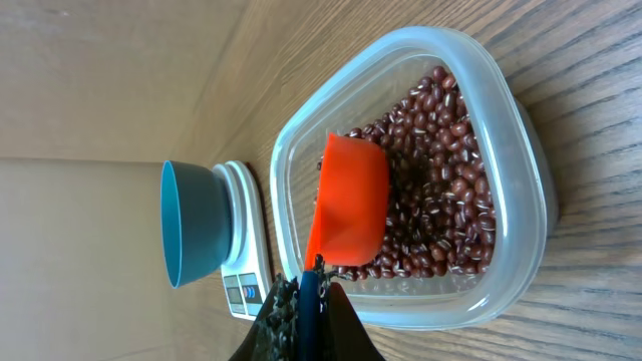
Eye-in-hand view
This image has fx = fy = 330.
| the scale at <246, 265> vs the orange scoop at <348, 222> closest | orange scoop |
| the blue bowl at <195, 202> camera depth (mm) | 372 |
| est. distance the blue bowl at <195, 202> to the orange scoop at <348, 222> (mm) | 284 |
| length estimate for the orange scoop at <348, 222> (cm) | 6 |
